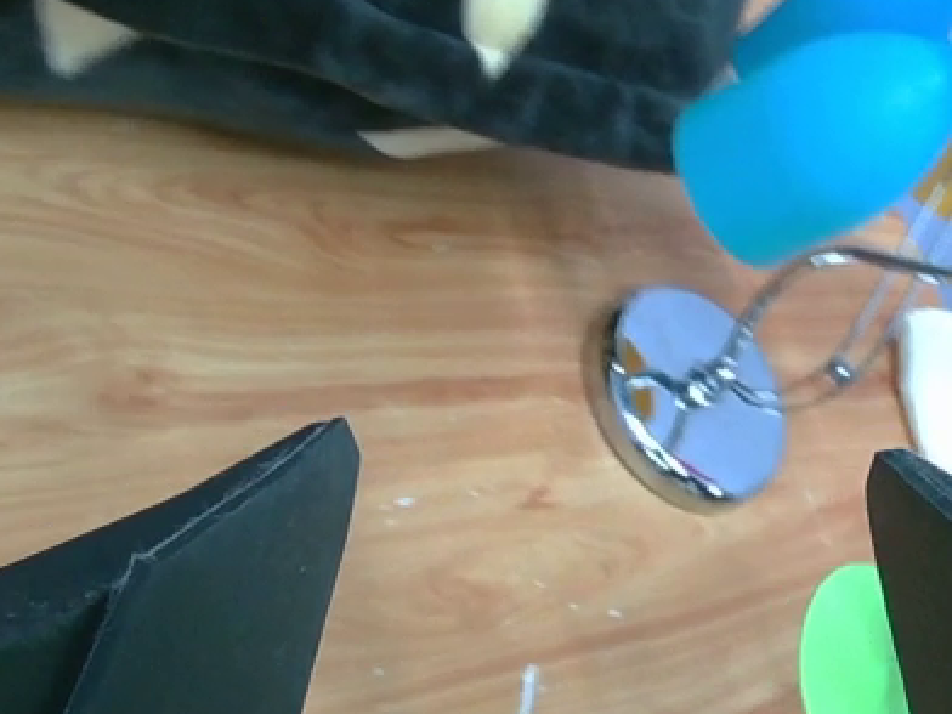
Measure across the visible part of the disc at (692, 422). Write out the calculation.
Physical span ≈ 13.8 cm
Endpoints: (629, 296), (732, 503)
Span in the image = √((732 - 629)² + (503 - 296)²) = 231 px
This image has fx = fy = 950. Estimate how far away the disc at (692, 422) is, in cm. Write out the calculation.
Distance from the camera = focal length × physical span / span in the image = 950 × 13.8 / 231 = 56.8 cm
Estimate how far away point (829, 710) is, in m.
0.31
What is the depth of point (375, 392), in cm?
46.4
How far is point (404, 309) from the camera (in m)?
0.50
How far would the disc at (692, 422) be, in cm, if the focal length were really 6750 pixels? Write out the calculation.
Distance from the camera = focal length × physical span / span in the image = 6750 × 13.8 / 231 = 403.2 cm
